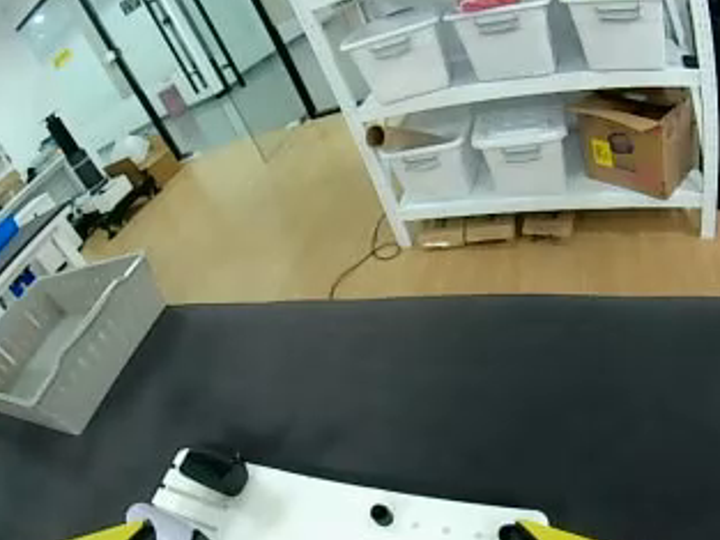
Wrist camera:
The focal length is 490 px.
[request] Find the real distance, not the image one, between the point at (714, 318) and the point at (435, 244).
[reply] 1.54 m
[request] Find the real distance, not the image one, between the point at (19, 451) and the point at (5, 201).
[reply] 4.28 m
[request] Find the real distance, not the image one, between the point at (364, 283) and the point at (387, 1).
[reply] 1.12 m
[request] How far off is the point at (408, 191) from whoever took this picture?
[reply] Roughly 1.79 m from the viewpoint.
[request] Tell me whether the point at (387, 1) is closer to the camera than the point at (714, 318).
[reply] No
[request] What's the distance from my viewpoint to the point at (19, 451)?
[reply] 0.48 m.
